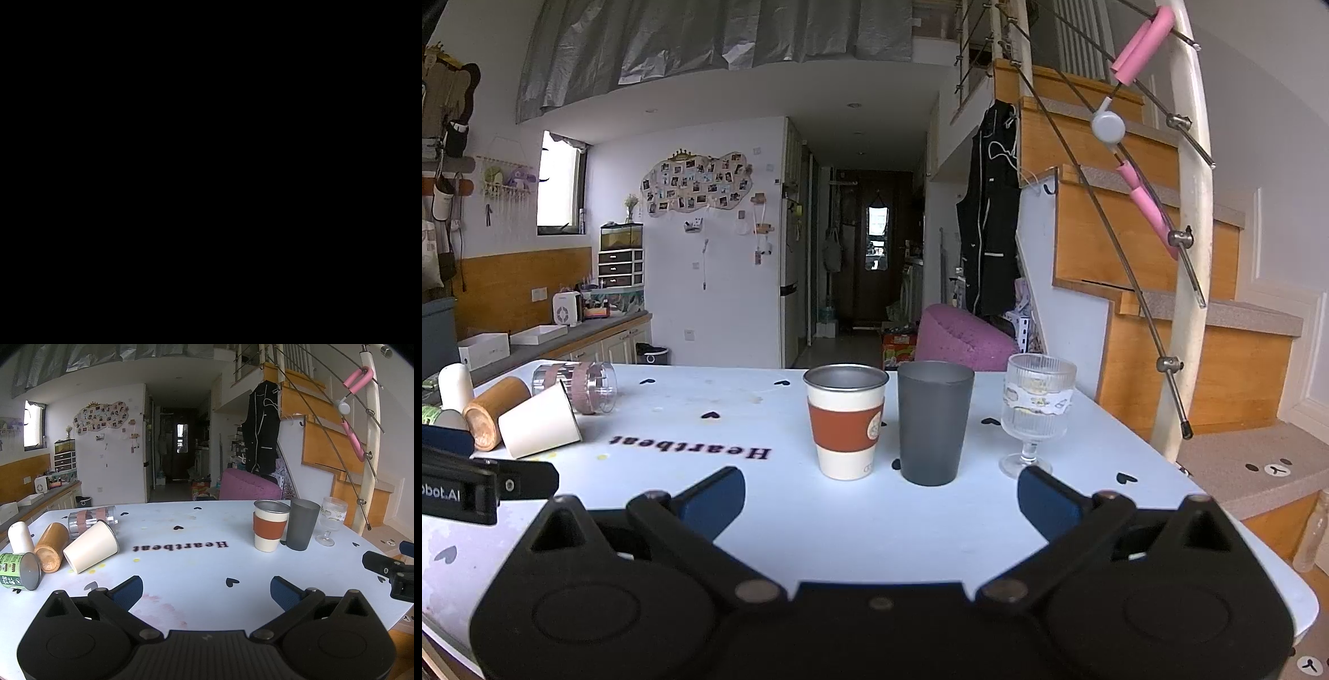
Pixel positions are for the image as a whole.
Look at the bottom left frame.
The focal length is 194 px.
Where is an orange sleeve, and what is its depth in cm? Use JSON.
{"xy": [271, 525], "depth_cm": 39.1}
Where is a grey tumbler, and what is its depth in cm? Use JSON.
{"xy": [302, 524], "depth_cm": 40.4}
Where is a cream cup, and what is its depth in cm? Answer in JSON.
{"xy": [91, 547], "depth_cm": 32.6}
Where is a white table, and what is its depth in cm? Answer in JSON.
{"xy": [194, 563], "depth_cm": 38.3}
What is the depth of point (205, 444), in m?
3.726
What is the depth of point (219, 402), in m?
2.118
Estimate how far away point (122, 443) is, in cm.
249.0
